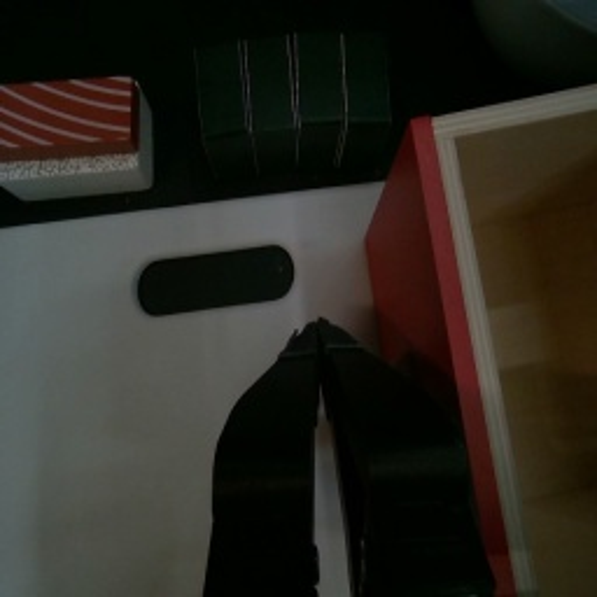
what depth is the white board at (117, 350) at
Tell me briefly.
Maybe 191 mm.
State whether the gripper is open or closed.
Closed, with its tips together.
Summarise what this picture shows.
A black gripper is positioned over a white board-like surface, beside an open red-sided wooden box and near two striped block-like objects.
80 mm: is the spot at pixel (52, 164) farther than that from the camera? (yes/no)
yes
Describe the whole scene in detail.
A black gripper reaches up from the bottom of a dimly lit view, over a white surface with a dark rounded slot. On the right is an open wooden box with a red outer side, and along the top are a red and white block-like object with curved stripes and a dark green block-like object with pale lines. The background behind them is very dark, with part of a rounded greyish object in the top right corner.
Tell me the distance between the camera and the spot at pixel (493, 257). Tell me briefly.
Estimated at 195 mm.
Quick one: depth of the spot at pixel (190, 117)? Tell me briefly.
Depth: 210 mm.
